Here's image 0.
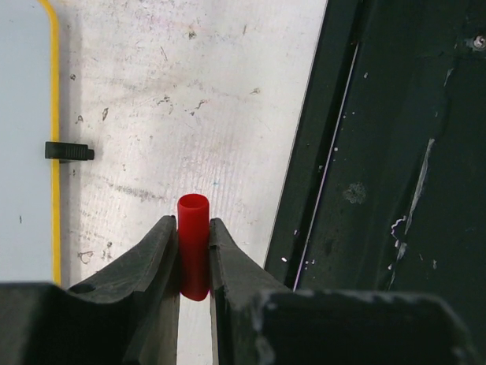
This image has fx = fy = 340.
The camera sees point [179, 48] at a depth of 271 mm.
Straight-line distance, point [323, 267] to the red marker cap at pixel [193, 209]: 179 mm.
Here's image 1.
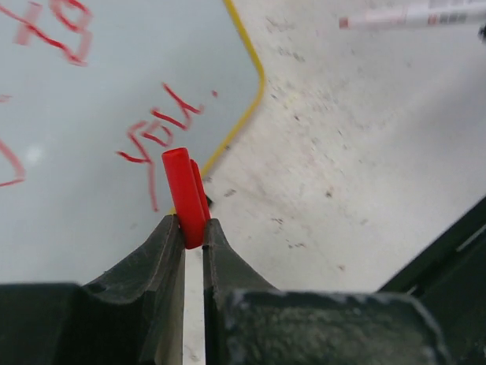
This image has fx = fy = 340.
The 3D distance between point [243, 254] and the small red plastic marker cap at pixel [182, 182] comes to 197 mm.
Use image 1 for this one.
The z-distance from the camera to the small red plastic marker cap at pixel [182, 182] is 134 mm.
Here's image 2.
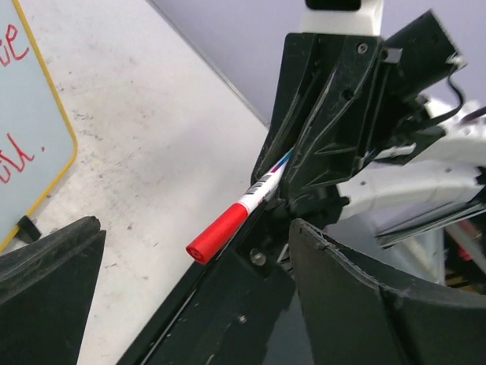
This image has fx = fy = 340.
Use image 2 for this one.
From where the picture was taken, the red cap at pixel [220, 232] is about 168 mm away.
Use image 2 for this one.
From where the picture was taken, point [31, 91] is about 324 mm away.
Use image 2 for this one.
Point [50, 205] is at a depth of 388 mm.
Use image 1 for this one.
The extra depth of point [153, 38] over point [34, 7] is 56 mm.
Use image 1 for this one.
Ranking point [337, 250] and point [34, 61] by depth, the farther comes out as point [337, 250].
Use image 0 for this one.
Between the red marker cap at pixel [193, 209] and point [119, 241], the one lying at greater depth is point [119, 241].
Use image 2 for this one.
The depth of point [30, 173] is 337 mm.
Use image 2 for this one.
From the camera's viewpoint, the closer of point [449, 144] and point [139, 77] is point [449, 144].
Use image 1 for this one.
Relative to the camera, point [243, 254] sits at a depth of 318 mm.
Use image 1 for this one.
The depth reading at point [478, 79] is 389 mm.
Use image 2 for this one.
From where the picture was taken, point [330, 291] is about 101 mm away.
